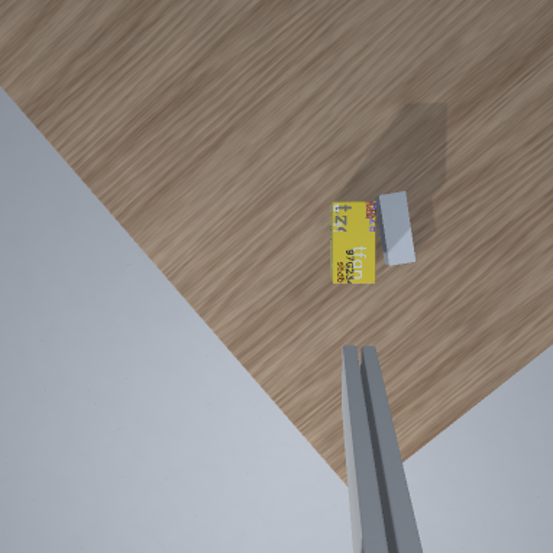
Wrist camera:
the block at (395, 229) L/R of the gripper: Right
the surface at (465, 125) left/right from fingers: 6.0 inches to the right
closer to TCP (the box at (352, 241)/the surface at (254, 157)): The box at (352, 241)
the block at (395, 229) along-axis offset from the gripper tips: 12.6 inches
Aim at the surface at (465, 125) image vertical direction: Up
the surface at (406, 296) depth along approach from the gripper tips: 12.7 inches
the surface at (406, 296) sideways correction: 3.7 inches to the right
